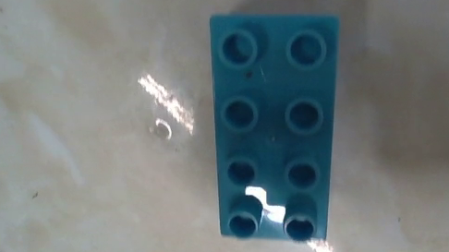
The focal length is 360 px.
Operator: narrower than 50mm, the light blue lego at pixel (273, 126)? Yes or no?
Robot: Yes
Operator: What would a ruler say the light blue lego at pixel (273, 126) is, lengthwise in millimeters?
Robot: 62mm
Operator: Please tell me the depth of the light blue lego at pixel (273, 126) as seen from the camera. Use millimeters.
Robot: 94mm
